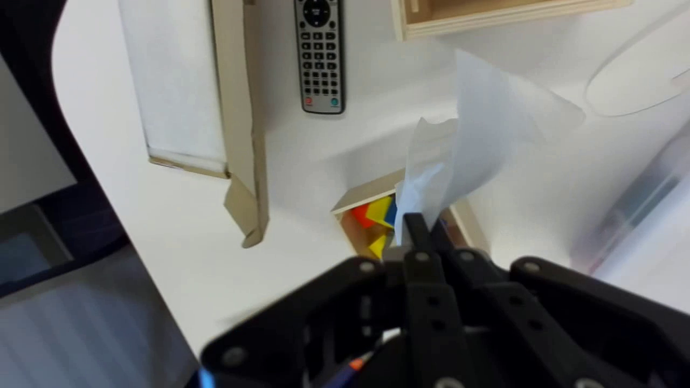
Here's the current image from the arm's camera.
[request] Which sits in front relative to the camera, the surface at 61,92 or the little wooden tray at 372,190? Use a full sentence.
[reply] For the surface at 61,92 versus the little wooden tray at 372,190, closer to the camera is the little wooden tray at 372,190.
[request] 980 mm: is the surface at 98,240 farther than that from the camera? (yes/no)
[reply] yes
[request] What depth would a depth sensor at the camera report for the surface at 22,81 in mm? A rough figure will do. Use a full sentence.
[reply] The surface at 22,81 has a depth from the camera of 1687 mm.
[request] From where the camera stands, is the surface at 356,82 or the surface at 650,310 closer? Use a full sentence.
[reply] Between the surface at 356,82 and the surface at 650,310, the one that comes first in depth is the surface at 650,310.
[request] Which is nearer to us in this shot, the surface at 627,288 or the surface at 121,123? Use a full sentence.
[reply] Between the surface at 627,288 and the surface at 121,123, the one more in the foreground is the surface at 627,288.
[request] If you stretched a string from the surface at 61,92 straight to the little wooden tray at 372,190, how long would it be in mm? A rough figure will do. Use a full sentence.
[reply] Taking depth into account, the surface at 61,92 and the little wooden tray at 372,190 are 499 mm apart.
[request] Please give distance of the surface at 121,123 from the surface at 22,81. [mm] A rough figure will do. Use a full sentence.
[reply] distance from the surface at 121,123 to the surface at 22,81 is roughly 1584 mm
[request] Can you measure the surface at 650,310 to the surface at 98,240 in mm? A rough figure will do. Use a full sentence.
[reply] The distance of the surface at 650,310 from the surface at 98,240 is about 2331 mm.
